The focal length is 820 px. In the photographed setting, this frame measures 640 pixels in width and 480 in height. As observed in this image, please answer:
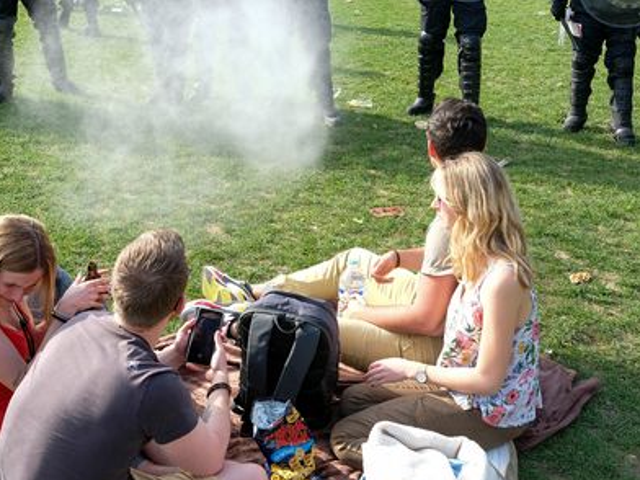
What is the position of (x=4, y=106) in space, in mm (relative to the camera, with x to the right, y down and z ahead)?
(-2830, -1190, 7193)

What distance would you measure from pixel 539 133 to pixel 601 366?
3.59 meters

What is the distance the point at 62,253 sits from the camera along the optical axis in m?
4.68

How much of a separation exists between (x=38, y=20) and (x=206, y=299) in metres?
4.50

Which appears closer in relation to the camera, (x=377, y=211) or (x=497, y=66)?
(x=377, y=211)

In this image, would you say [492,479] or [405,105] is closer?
[492,479]

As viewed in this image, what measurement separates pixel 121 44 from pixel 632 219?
20.9 ft

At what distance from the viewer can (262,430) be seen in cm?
312

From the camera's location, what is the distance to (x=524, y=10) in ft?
43.3

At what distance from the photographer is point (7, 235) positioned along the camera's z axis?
259 centimetres

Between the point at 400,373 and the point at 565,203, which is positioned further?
the point at 565,203

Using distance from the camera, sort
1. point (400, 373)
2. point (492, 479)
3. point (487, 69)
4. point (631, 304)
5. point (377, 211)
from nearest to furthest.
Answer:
point (492, 479)
point (400, 373)
point (631, 304)
point (377, 211)
point (487, 69)

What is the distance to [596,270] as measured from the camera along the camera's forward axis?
488 cm

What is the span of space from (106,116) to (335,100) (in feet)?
7.20

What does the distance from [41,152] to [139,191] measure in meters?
1.12

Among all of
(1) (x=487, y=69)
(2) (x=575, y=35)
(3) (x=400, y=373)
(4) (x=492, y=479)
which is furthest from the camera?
(1) (x=487, y=69)

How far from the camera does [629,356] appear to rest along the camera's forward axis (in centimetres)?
407

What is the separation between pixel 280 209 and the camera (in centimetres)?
542

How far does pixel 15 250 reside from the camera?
102 inches

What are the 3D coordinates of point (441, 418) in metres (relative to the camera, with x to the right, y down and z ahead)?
(0.45, 0.66, 3.11)

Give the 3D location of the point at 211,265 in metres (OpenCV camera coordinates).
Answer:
(-0.62, 0.14, 4.68)

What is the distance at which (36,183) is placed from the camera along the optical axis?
561cm

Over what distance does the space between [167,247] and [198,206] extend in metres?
3.00
